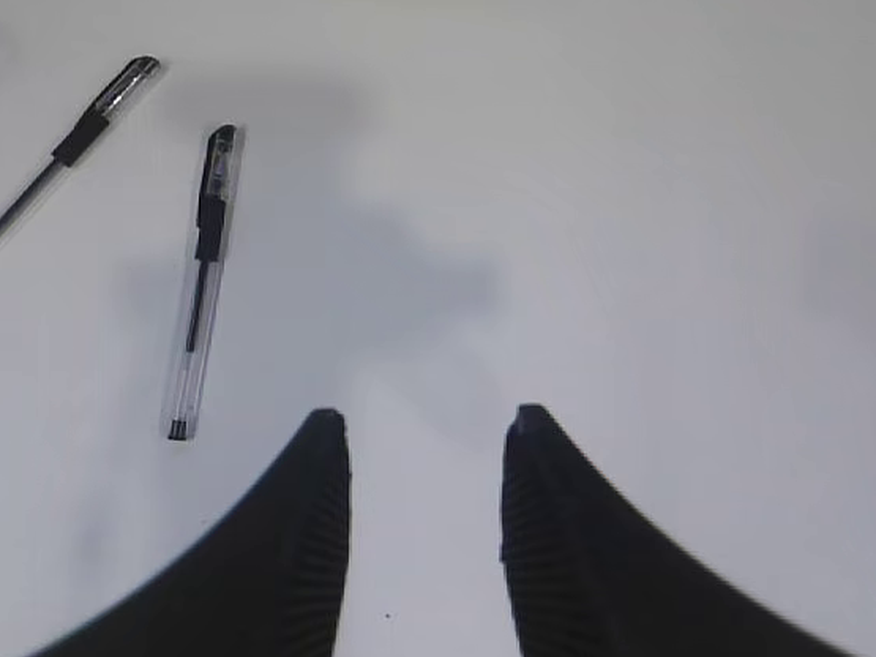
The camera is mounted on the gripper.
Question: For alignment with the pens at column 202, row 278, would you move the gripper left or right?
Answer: left

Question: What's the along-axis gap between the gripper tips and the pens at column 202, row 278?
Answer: 23.2 centimetres

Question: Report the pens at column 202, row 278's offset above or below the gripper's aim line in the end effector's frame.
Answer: down by 8.2 centimetres

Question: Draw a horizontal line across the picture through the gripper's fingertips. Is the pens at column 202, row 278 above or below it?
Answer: above

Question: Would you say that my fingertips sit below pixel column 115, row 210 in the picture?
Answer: yes

